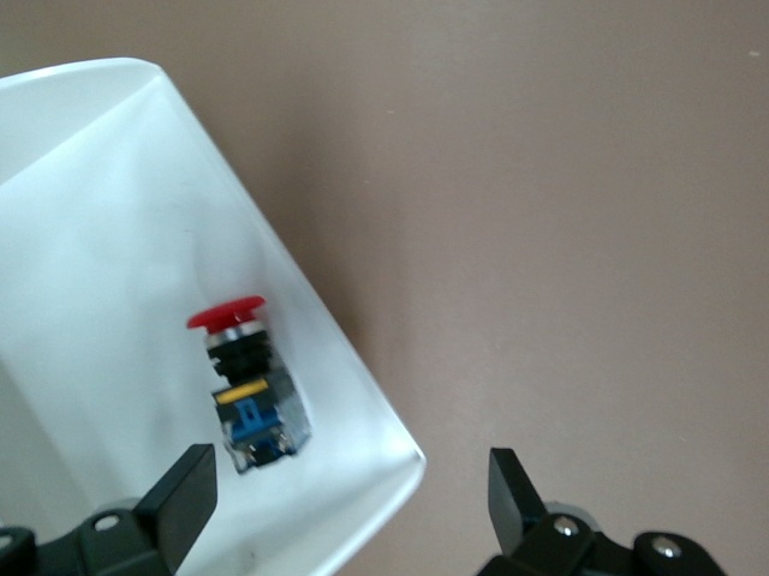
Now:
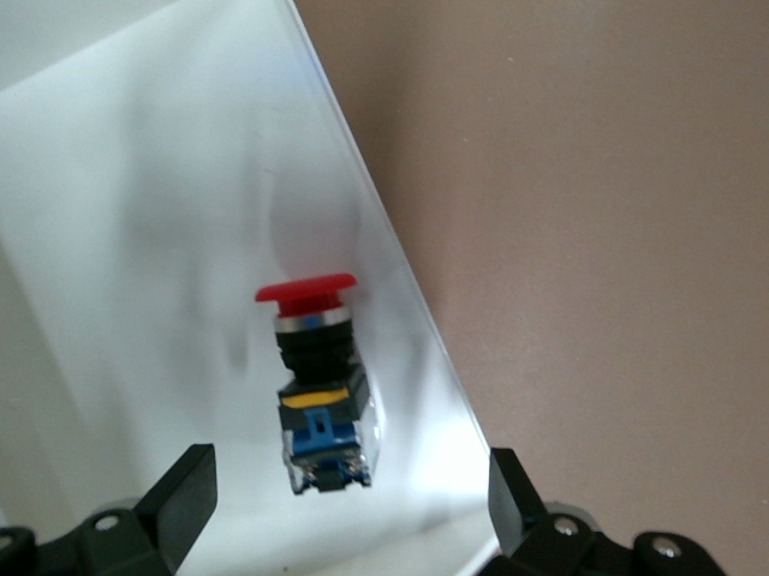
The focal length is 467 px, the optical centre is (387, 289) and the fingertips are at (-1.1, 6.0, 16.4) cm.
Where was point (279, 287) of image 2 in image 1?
[204, 314]
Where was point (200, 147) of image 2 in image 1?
[127, 223]
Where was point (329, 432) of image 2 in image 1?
[258, 418]
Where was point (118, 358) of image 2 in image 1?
[87, 401]
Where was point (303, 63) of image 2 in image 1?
[202, 147]
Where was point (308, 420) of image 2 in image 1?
[239, 411]
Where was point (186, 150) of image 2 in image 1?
[118, 227]
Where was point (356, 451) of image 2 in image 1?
[280, 428]
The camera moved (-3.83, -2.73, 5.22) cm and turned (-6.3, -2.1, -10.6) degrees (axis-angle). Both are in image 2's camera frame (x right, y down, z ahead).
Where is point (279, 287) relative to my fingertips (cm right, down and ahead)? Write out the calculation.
In image 1: (204, 314)
Lens distortion: small
Without the rotation = (204, 314) rotated by (6.3, 2.1, 10.6) degrees = (226, 231)
Shift in y = 231 − 287 = -56 px
Pixels from centre = 231 − 289 = -58 px
Depth = (focal length × move down − pixels from centre × move ahead) / shift = (467 × (-2.73) − (-58) × 5.22) / (-56) = (-1274.91 − (-302.76)) / (-56) = -972.15 / (-56) = 17.4 cm
Right of the camera = (x − centre x) × depth / focal length = (279 − 387) × 17.4 / 467 = -4.0 cm
Down from the camera = (y − centre y) × depth / focal length = (287 − 289) × 17.4 / 467 = -0.1 cm
From the fingertips = (right, down, depth) − fingertips = (-4.0, -0.1, 17.4) − (-1.1, 6.0, 16.4) = (-2.9, -6.1, 1.0) cm
If I closed now, would that point be between the fingertips? no
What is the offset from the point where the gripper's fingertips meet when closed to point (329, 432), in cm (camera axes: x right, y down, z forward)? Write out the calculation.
In image 1: (258, 418)
Lens distortion: small
Without the rotation = (258, 418) rotated by (6.3, 2.1, 10.6) degrees = (263, 340)
Shift in y = 340 − 432 = -92 px
Pixels from centre = 340 − 289 = 51 px
Depth = (focal length × move down − pixels from centre × move ahead) / shift = (467 × (-2.73) − 51 × 5.22) / (-92) = (-1274.91 − 266.22) / (-92) = -1541.13 / (-92) = 16.8 cm
Right of the camera = (x − centre x) × depth / focal length = (329 − 387) × 16.8 / 467 = -2.1 cm
Down from the camera = (y − centre y) × depth / focal length = (432 − 289) × 16.8 / 467 = 5.1 cm
From the fingertips = (right, down, depth) − fingertips = (-2.1, 5.1, 16.8) − (-1.1, 6.0, 16.4) = (-1.0, -0.9, 0.4) cm
If I closed now, would that point be between the fingertips? yes
